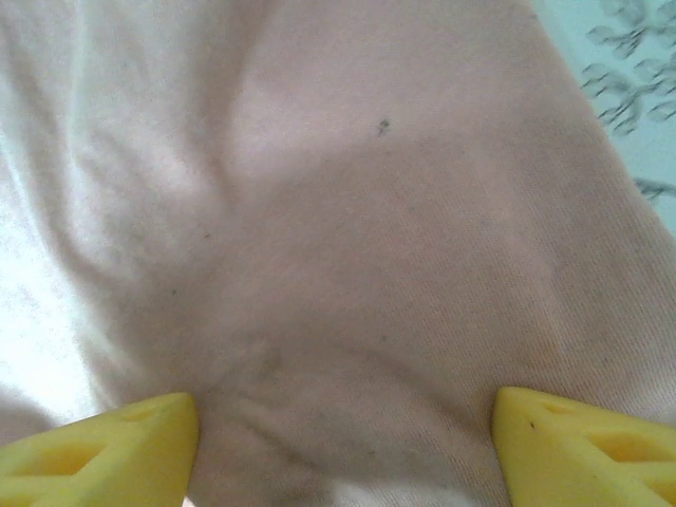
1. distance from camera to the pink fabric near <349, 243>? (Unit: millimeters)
95 mm
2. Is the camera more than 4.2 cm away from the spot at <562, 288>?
yep
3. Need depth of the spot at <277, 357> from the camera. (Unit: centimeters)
9.8 cm
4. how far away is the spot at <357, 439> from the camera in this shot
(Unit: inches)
3.7 in
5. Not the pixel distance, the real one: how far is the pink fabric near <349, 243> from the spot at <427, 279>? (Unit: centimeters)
1.9 cm
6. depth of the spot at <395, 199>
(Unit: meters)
0.093 m
